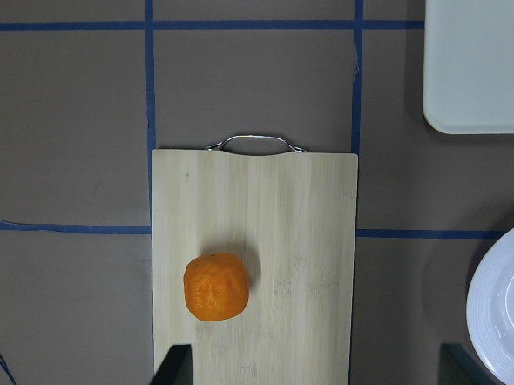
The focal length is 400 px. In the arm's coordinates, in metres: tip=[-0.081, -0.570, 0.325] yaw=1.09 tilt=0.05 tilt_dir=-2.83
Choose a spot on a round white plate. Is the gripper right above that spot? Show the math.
Round white plate: pixel (511, 302)
Going straight down, the gripper lands at: (304, 238)
Error right in the picture: about 0.242 m
Error up in the picture: about -0.081 m
Picture right, in the arm's axes = (cos(yaw), sin(yaw)) = (cos(1.09), sin(1.09)) = (0.462, 0.887)
Picture up, in the arm's axes = (-sin(yaw), cos(yaw)) = (-0.887, 0.462)
Move = error right * picture right + error up * picture up = 0.242 * (0.462, 0.887) + (-0.081) * (-0.887, 0.462) = (0.184, 0.177) m
Goal = tip + move = (-0.081, -0.570) + (0.184, 0.177) = (0.103, -0.393) m
Length of the move = sqrt(0.184^2 + 0.177^2) = 0.255 m
Lined up (within 0.02 m)? 0.255 >= 0.02, so no
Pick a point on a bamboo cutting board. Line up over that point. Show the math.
Bamboo cutting board: pixel (281, 211)
Going straight down, the gripper lands at: (304, 238)
Error right in the picture: about -0.026 m
Error up in the picture: about 0.033 m
Picture right, in the arm's axes = (cos(yaw), sin(yaw)) = (cos(1.09), sin(1.09)) = (0.462, 0.887)
Picture up, in the arm's axes = (-sin(yaw), cos(yaw)) = (-0.887, 0.462)
Move = error right * picture right + error up * picture up = -0.026 * (0.462, 0.887) + 0.033 * (-0.887, 0.462) = (-0.041, -0.008) m
Goal = tip + move = (-0.081, -0.570) + (-0.041, -0.008) = (-0.122, -0.578) m
Length of the move = sqrt((-0.041)^2 + (-0.008)^2) = 0.042 m
Lined up to begin with (within 0.02 m)? 0.042 >= 0.02, so no
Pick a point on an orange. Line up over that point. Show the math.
Orange: pixel (215, 276)
Going straight down, the gripper lands at: (304, 238)
Error right in the picture: about -0.093 m
Error up in the picture: about -0.029 m
Picture right, in the arm's axes = (cos(yaw), sin(yaw)) = (cos(1.09), sin(1.09)) = (0.462, 0.887)
Picture up, in the arm's axes = (-sin(yaw), cos(yaw)) = (-0.887, 0.462)
Move = error right * picture right + error up * picture up = -0.093 * (0.462, 0.887) + (-0.029) * (-0.887, 0.462) = (-0.017, -0.096) m
Goal = tip + move = (-0.081, -0.570) + (-0.017, -0.096) = (-0.098, -0.666) m
Length of the move = sqrt((-0.017)^2 + (-0.096)^2) = 0.097 m
Lined up to begin with (within 0.02 m)? 0.097 >= 0.02, so no
